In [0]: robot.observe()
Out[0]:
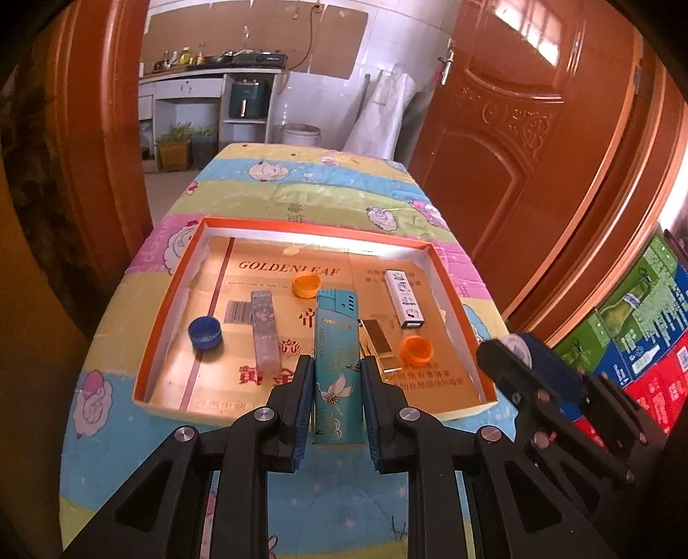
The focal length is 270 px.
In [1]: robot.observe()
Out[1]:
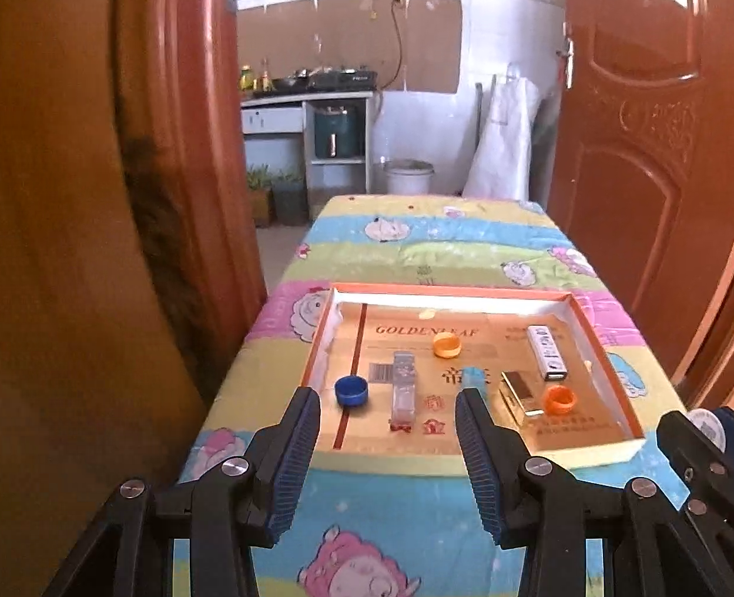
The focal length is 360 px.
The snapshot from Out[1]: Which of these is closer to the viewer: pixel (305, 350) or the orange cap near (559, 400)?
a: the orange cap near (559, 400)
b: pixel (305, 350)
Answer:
a
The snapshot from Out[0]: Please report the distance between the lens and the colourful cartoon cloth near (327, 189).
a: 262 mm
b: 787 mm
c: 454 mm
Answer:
c
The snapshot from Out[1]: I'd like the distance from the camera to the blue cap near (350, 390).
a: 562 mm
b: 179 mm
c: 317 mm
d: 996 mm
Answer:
c
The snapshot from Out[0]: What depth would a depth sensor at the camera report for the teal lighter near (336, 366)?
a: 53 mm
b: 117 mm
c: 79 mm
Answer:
b
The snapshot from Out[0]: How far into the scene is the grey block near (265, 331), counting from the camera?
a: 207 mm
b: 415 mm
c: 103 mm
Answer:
a
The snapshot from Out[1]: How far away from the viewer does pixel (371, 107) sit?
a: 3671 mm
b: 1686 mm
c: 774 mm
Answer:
b
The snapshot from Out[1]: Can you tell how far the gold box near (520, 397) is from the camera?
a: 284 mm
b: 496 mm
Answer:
a
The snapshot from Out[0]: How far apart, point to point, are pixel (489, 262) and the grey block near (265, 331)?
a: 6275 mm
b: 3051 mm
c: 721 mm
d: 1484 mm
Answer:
c
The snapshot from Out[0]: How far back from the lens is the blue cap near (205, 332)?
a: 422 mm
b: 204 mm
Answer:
b
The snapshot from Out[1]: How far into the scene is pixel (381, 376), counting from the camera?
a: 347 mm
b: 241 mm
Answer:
a
